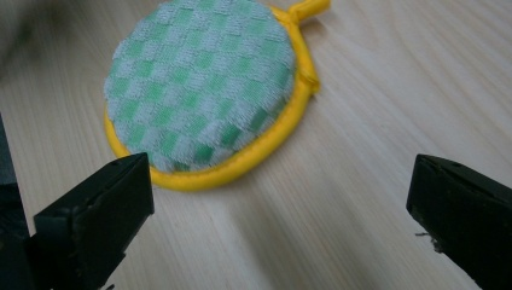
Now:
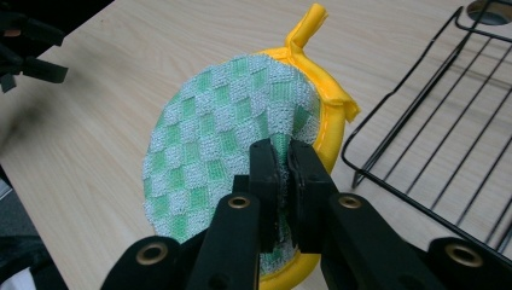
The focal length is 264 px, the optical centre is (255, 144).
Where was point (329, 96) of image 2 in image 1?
moved
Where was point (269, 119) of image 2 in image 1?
moved
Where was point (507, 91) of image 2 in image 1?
out of view
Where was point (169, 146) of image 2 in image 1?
moved
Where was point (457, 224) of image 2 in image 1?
out of view
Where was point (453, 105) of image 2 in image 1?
out of view
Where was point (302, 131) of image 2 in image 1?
moved
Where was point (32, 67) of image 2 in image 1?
out of view
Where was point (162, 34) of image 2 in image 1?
out of view
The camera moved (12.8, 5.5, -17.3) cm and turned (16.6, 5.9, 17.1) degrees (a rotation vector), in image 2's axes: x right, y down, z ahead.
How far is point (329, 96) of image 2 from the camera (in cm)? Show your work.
Match in image 1: it moved, so can't triangulate
Depth ~ 10.9 cm
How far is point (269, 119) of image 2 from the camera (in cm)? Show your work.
Match in image 1: it moved, so can't triangulate
Depth ~ 10.0 cm
